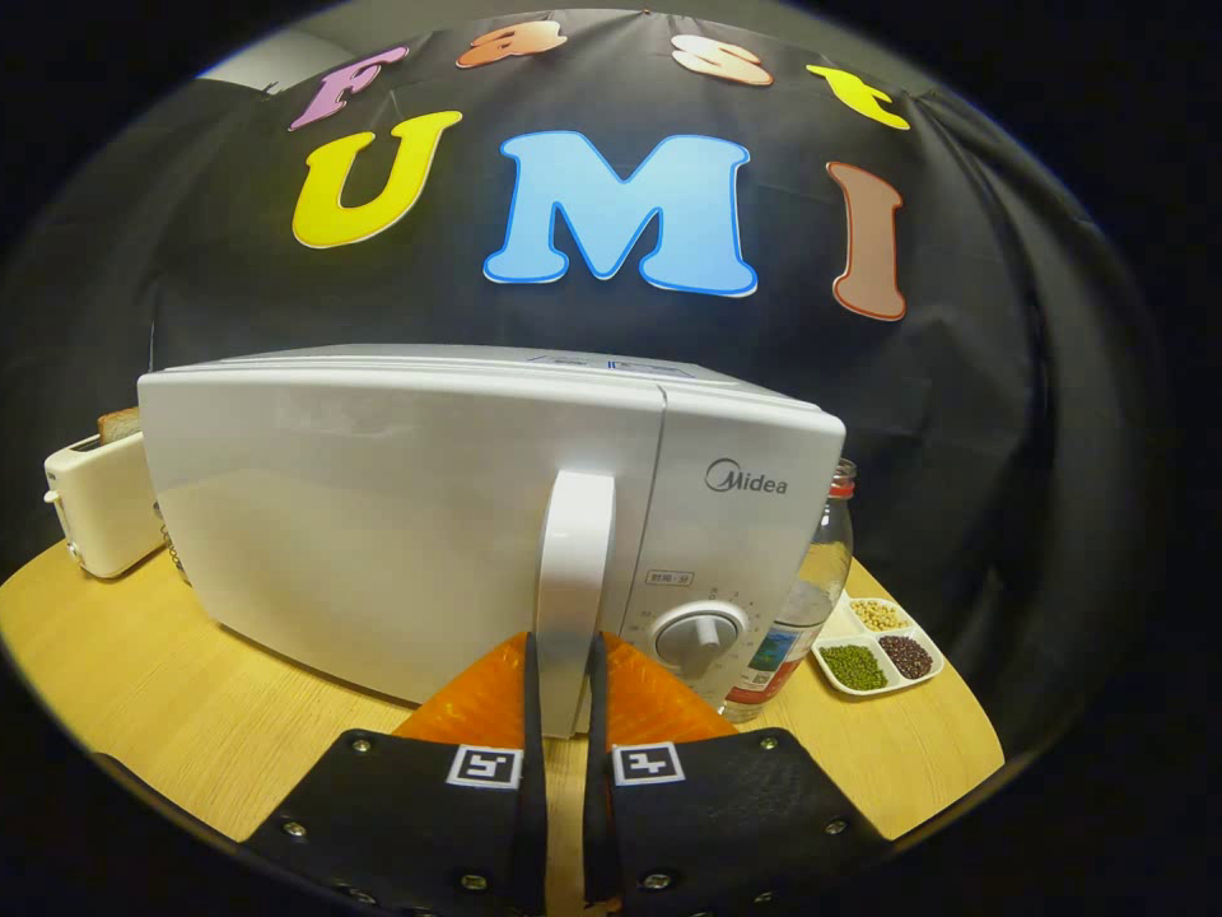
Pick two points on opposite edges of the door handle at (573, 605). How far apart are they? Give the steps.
Real size ≈ 2.0 cm
Opposite edges: (537, 600), (600, 610)
Size in pixels = √((600 - 537)² + (610 - 600)²) = 64 px
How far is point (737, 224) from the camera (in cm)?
40.1
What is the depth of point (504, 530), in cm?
13.9
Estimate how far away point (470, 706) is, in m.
0.092
